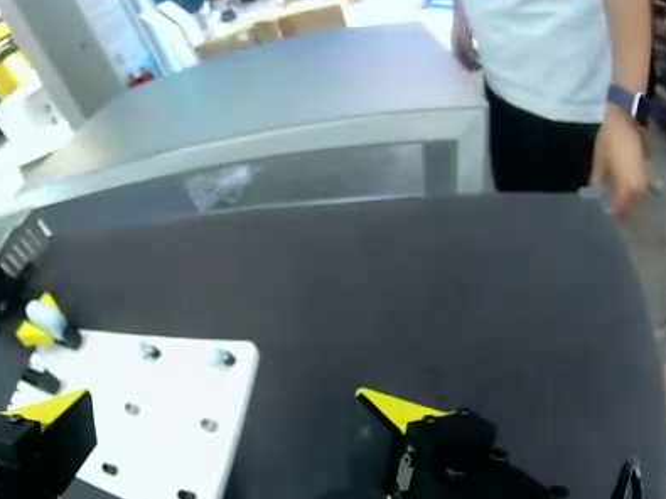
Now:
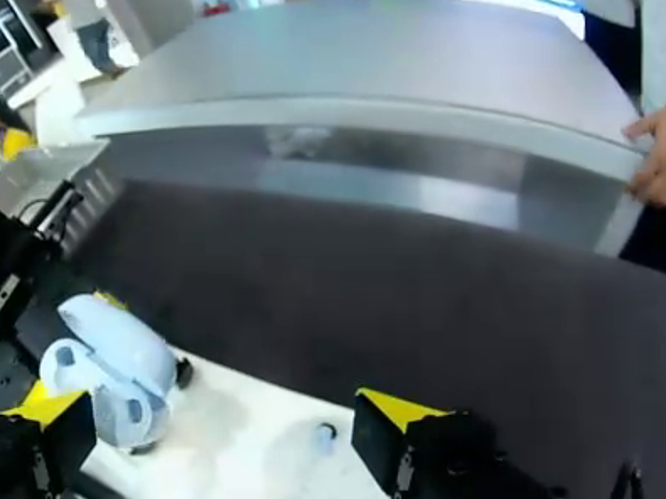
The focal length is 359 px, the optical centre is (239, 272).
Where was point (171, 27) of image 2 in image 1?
[100, 100]
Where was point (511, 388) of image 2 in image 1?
[291, 305]
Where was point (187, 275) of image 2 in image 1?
[88, 286]
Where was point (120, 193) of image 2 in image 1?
[49, 245]
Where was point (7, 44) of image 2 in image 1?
out of view
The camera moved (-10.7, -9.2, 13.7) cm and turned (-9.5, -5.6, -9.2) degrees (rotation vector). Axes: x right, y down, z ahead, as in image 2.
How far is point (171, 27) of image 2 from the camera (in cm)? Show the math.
Same point in image 1: (100, 100)
Lens distortion: too large to triangulate
Estimated depth ≈ 232.8 cm
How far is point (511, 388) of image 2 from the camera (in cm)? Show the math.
Same point in image 1: (291, 305)
Lens distortion: too large to triangulate
Estimated depth ≈ 18.1 cm
